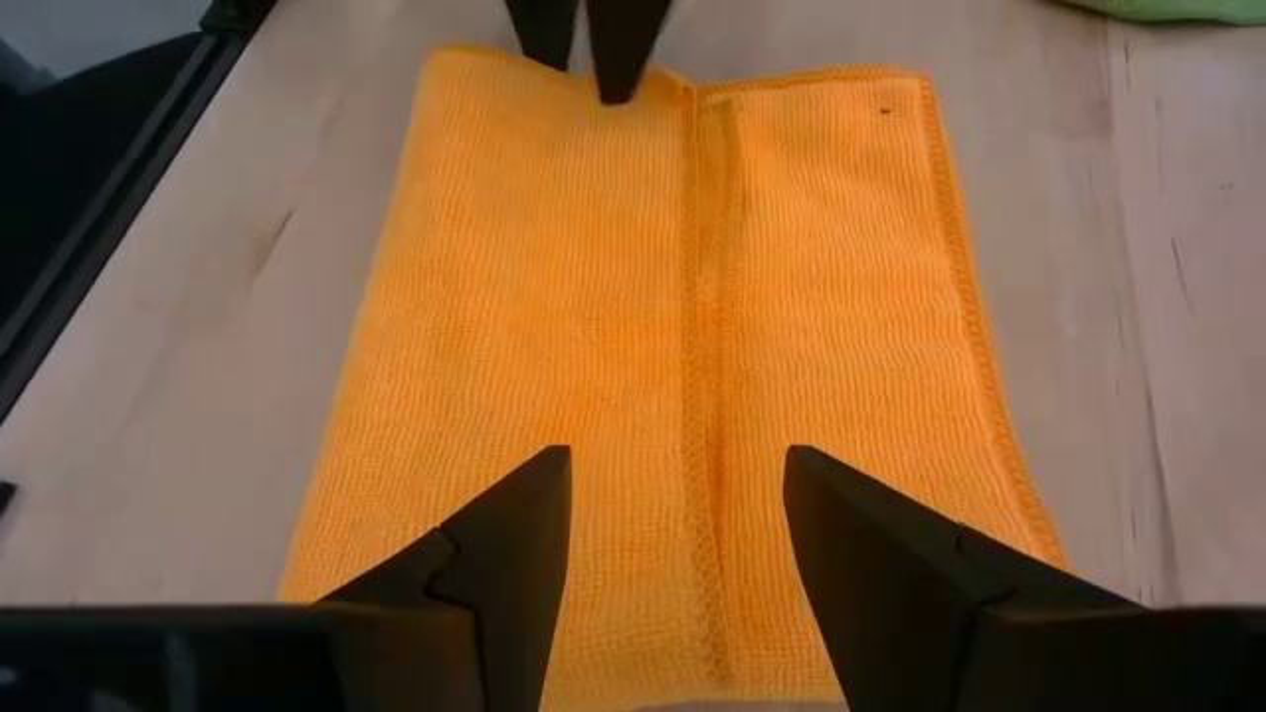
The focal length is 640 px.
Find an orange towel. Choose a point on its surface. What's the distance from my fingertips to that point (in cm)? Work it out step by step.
Where the fingertips would meet: at (689, 469), depth: about 10.9 cm
Orange towel: at (669, 295), depth: about 19.8 cm
Ahead = object depth - fingertip depth = 19.8 - 10.9 = 8.9 cm
Right of the fingertips: about 0.3 cm
Down from the fingertips: about -3.8 cm
Total distance = sqrt(ahead^2 + right^2 + down^2) = sqrt(8.9^2 + 0.3^2 + (-3.8)^2) = 9.7 cm
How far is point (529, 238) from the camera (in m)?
0.210
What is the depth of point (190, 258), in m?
0.218
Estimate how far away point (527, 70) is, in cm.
23.9
